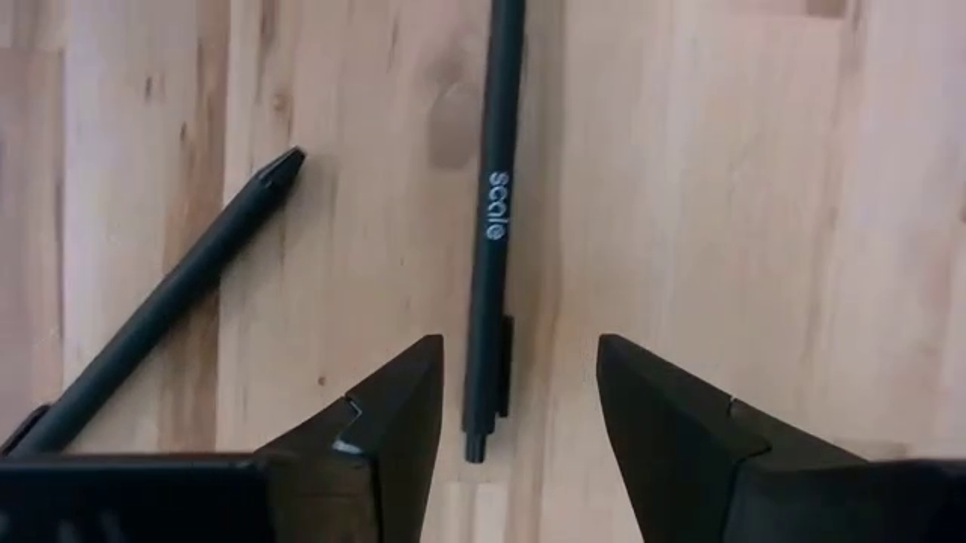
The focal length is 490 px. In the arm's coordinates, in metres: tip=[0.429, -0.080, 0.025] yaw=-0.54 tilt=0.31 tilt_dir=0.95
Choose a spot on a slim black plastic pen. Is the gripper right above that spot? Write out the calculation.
Slim black plastic pen: pixel (494, 227)
Going straight down, the gripper lands at: (518, 337)
Error right in the picture: about -0.007 m
Error up in the picture: about 0.032 m
Picture right, in the arm's axes = (cos(yaw), sin(yaw)) = (cos(-0.54), sin(-0.54)) = (0.858, -0.514)
Picture up, in the arm's axes = (-sin(yaw), cos(yaw)) = (0.514, 0.858)
Move = error right * picture right + error up * picture up = -0.007 * (0.858, -0.514) + 0.032 * (0.514, 0.858) = (0.010, 0.031) m
New position = tip + move = (0.429, -0.080) + (0.010, 0.031) = (0.439, -0.049) m
Length of the move = sqrt(0.010^2 + 0.031^2) = 0.033 m
Lined up (within 0.02 m)? 0.033 >= 0.02, so no
